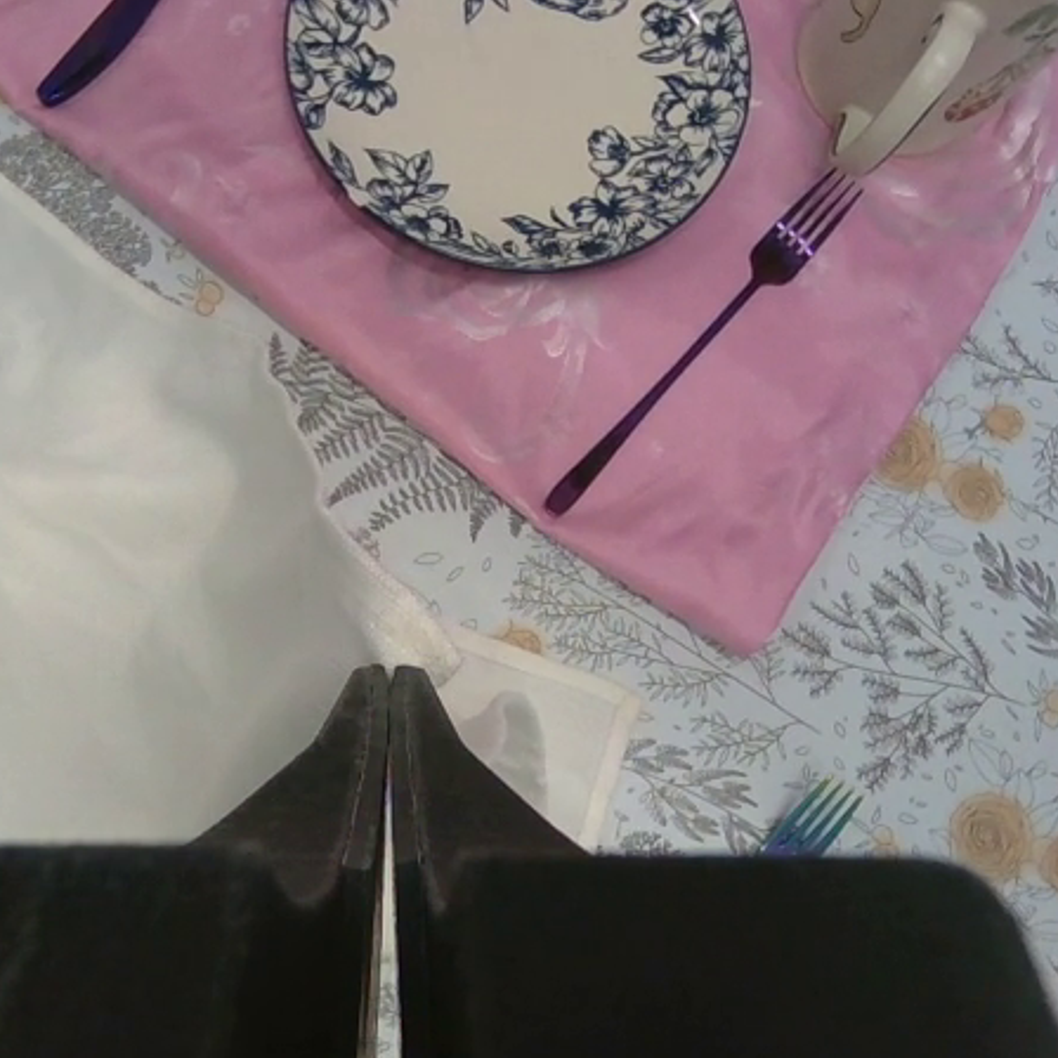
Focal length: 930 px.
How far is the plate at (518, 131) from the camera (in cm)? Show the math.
Physical span ≈ 19.9 cm
Edges: (308, 133), (740, 133)
Span in pixels = 740 - 308 = 432 px
Distance = focal length * physical span / span in pixels = 930 * 19.9 / 432 = 42.8 cm
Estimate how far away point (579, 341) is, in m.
0.423
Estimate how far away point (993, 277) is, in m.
0.443
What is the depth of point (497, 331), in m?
0.419
